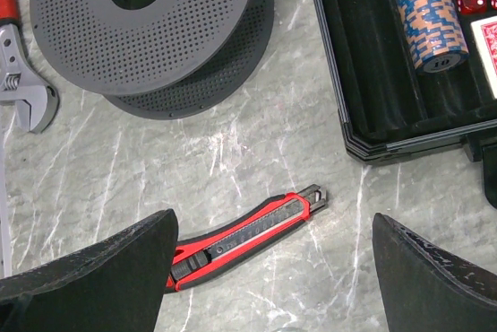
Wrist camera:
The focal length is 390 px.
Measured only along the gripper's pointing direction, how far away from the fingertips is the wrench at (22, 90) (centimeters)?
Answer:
22.0 cm
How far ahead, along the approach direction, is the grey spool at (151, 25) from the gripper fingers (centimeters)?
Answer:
20.0 cm
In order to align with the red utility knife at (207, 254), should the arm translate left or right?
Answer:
Left
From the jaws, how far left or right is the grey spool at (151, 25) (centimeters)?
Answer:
Left by 10.4 cm
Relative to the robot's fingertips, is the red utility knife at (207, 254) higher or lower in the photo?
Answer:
Lower
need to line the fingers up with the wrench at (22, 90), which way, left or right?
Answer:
Left
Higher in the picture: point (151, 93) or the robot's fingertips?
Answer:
Point (151, 93)
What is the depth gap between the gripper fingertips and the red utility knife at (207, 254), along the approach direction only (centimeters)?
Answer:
6.9 cm
